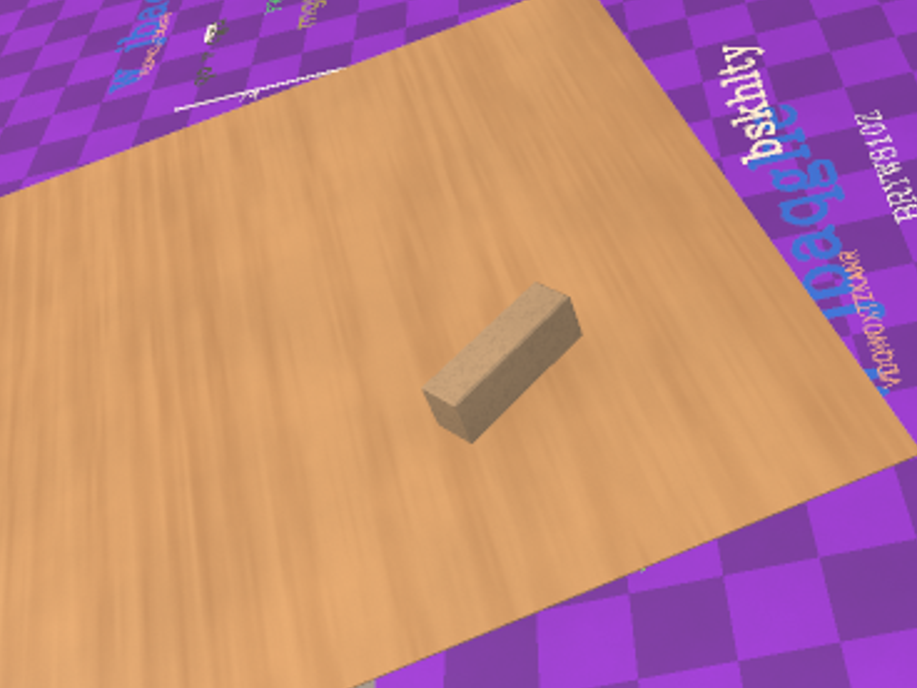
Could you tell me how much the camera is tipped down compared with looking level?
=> 41°
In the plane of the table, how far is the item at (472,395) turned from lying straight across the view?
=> 44°
